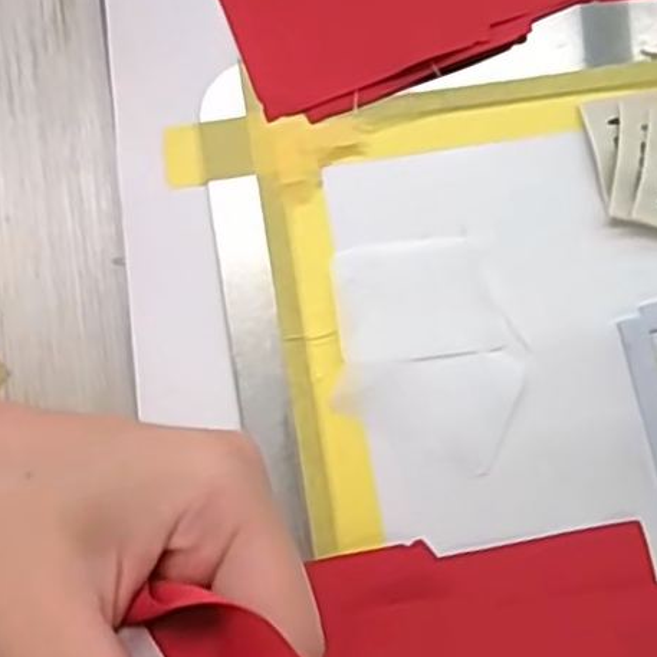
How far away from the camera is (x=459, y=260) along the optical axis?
0.33m

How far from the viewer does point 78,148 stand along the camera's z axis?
1.149 ft

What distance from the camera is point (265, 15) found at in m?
0.34

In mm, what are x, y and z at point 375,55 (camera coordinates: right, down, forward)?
(18, -104, 332)

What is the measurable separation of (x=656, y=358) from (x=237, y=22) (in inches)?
7.94

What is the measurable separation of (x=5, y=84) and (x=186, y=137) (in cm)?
8.3

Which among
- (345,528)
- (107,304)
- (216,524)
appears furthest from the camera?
(107,304)

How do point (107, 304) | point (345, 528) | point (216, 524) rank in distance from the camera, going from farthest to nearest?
point (107, 304), point (345, 528), point (216, 524)

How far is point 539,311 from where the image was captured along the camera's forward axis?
325 mm

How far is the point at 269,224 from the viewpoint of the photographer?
0.33 meters

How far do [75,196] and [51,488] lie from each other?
185 millimetres

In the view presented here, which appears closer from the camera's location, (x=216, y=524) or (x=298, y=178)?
(x=216, y=524)

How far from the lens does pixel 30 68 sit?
35.5cm

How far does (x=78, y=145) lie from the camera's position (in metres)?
0.35

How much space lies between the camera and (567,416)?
318 mm

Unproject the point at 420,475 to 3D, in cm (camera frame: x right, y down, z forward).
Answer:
(3.2, 5.0, 31.3)

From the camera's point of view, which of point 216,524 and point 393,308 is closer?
point 216,524

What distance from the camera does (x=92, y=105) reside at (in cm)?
35.1

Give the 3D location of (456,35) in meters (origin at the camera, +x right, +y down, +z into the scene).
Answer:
(0.049, -0.112, 0.333)

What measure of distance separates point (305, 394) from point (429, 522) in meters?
0.06

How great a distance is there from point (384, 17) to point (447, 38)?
2.6 cm

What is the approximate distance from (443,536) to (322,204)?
0.12m
